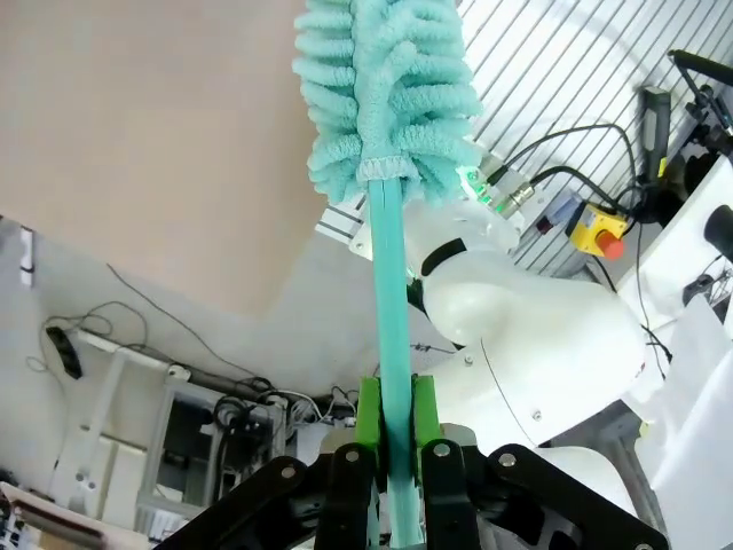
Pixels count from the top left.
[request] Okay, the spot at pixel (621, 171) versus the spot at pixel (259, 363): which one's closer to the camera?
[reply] the spot at pixel (621, 171)
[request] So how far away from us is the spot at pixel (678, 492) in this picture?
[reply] 0.673m
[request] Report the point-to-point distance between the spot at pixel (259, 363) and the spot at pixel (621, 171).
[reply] 1.649m
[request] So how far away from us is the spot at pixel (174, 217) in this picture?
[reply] 0.429m
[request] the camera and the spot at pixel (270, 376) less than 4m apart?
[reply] yes
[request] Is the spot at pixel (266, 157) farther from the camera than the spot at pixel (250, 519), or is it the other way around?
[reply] the spot at pixel (266, 157)
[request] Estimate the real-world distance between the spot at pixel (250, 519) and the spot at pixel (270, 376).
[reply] 1.909m
